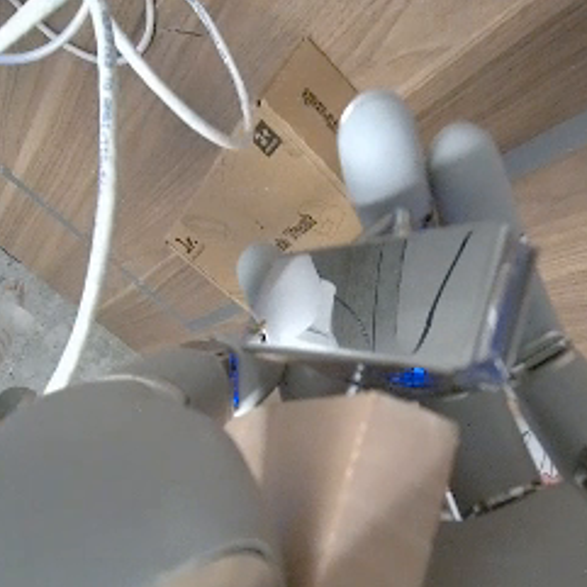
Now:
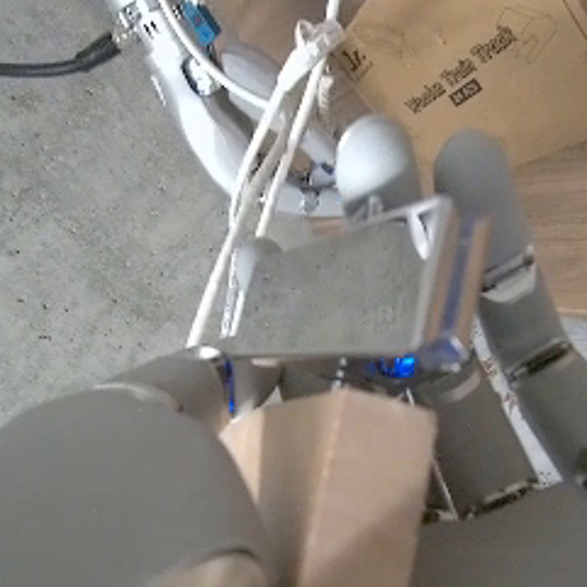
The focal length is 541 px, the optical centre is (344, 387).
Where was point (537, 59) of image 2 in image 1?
[335, 235]
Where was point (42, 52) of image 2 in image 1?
out of view
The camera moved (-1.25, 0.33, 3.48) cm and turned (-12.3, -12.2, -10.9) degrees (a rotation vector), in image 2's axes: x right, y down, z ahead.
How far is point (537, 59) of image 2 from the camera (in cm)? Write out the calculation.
In image 1: (335, 235)
Lens distortion: small, but non-square pixels can throw off triangulation
Depth ~ 31.2 cm
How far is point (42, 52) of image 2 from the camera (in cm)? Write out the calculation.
In image 1: out of view, so can't triangulate
Depth ~ 75.2 cm
